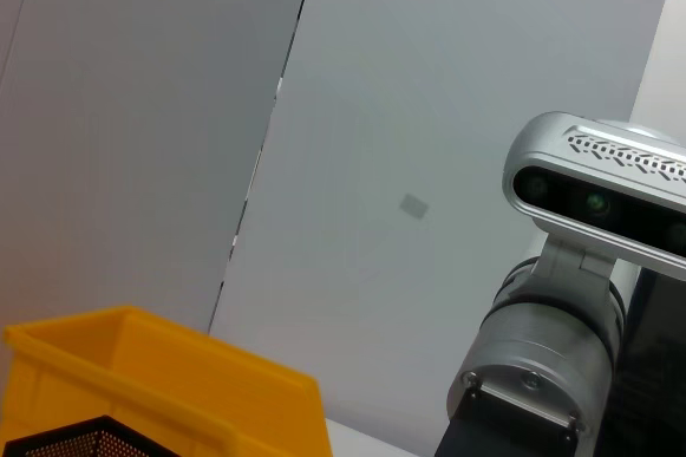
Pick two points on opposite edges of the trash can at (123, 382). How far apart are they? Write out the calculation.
True size ≈ 21.7 cm
Edge pixels: (8, 382), (314, 382)
Size in the image = 314 − 8 = 306 px
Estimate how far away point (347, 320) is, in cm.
85.1
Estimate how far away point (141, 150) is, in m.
0.654
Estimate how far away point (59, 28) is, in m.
0.526
